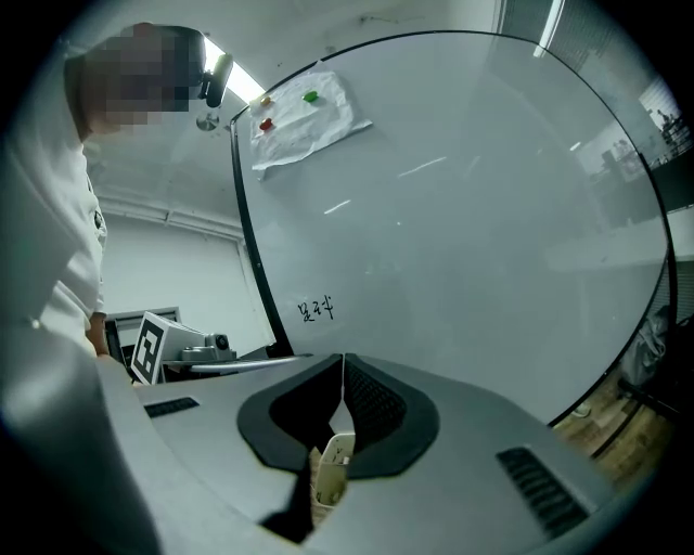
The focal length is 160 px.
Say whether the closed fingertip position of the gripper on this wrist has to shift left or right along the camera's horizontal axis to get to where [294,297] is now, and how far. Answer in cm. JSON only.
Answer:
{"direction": "left", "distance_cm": 6.2}

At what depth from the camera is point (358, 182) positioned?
190 millimetres

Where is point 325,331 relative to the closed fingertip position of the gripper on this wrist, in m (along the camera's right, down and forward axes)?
(-0.019, 0.018, 0.091)

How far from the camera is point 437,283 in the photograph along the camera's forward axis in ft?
0.537

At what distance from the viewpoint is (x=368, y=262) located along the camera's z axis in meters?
0.185

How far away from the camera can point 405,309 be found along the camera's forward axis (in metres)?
0.173

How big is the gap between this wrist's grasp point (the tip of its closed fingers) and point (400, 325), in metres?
0.095

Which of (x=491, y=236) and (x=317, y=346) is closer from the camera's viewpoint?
(x=491, y=236)

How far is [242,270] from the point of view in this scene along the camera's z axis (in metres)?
2.418

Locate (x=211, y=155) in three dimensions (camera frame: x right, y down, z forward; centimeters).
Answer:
(-181.0, -160.1, 153.2)

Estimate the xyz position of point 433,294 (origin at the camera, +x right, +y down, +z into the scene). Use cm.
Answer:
(9.3, 2.1, 16.5)

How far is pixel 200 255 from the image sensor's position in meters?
1.825

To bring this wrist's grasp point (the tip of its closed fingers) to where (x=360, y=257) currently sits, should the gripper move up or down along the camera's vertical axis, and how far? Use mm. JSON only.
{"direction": "up", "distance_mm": 73}

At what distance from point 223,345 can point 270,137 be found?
349 mm

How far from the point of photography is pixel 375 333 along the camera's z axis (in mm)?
181

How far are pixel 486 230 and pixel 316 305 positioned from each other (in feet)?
0.725

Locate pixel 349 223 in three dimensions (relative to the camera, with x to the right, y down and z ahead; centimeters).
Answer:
(0.4, -6.1, 19.2)

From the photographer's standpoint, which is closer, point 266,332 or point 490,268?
point 490,268

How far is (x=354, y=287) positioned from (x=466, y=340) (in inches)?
5.66

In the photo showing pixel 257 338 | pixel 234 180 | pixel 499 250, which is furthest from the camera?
pixel 257 338

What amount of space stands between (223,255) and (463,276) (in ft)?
9.484

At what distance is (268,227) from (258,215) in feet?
0.108

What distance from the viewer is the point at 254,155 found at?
0.807ft

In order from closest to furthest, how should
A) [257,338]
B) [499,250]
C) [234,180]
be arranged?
[499,250] → [234,180] → [257,338]

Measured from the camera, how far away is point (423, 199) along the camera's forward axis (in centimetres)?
16.9

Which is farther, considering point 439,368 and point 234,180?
point 234,180

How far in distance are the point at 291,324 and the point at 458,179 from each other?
11.07 inches
